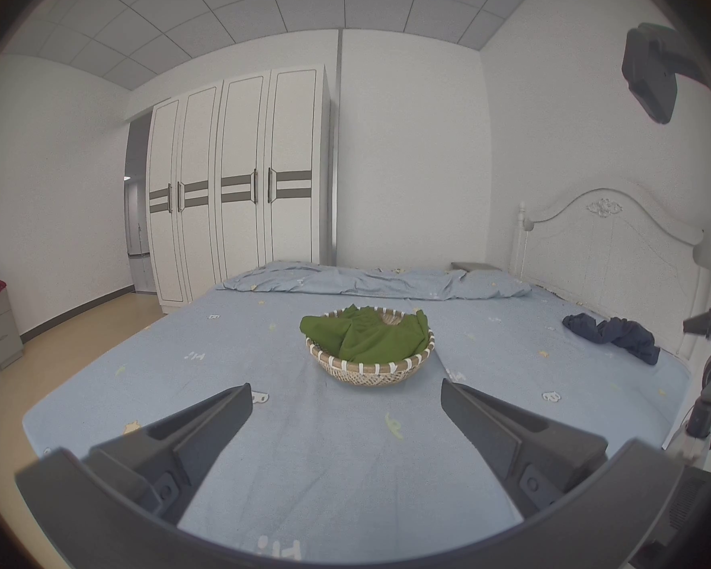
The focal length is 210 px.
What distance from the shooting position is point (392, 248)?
75.39 inches

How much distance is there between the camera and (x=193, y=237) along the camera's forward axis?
1.343 meters

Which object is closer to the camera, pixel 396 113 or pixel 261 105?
pixel 261 105

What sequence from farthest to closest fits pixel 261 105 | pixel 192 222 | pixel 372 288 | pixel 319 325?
pixel 192 222 > pixel 261 105 > pixel 372 288 > pixel 319 325

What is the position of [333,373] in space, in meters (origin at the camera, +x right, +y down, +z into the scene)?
(-0.040, 0.161, 0.359)

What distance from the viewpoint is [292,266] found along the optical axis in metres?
1.139

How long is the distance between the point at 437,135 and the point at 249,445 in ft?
7.748

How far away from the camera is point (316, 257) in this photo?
4.627 ft

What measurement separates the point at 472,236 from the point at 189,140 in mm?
2647

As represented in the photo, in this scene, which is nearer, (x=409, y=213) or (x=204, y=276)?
(x=204, y=276)

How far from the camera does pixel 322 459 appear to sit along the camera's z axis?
0.751ft

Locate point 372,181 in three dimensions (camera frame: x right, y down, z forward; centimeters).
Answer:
(15.5, -92.7, 176.3)

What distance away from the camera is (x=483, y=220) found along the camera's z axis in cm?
186.1

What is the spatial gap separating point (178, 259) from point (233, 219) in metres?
0.652

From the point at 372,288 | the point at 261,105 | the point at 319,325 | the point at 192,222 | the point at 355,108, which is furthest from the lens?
the point at 355,108

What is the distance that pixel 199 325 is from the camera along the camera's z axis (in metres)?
0.556

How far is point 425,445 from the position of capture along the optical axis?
25.3cm

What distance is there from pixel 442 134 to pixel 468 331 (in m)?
1.949

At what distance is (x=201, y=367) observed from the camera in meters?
0.376

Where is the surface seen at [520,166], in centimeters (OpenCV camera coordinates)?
(136.0, -95.9, 128.7)

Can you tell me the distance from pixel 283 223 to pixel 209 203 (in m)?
0.629

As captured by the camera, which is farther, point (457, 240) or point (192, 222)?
point (457, 240)

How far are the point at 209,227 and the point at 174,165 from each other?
65.1cm
